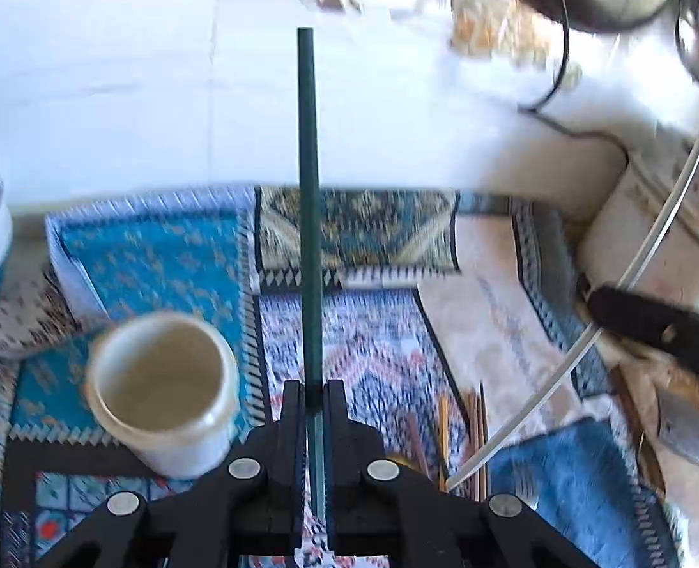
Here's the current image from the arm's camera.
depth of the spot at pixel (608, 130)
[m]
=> 0.43
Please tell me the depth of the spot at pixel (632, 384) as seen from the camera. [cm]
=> 39
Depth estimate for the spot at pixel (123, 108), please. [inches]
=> 12
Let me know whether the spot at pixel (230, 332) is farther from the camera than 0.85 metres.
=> No.
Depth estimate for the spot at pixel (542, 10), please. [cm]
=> 29
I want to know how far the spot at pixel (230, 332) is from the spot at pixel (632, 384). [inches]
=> 19
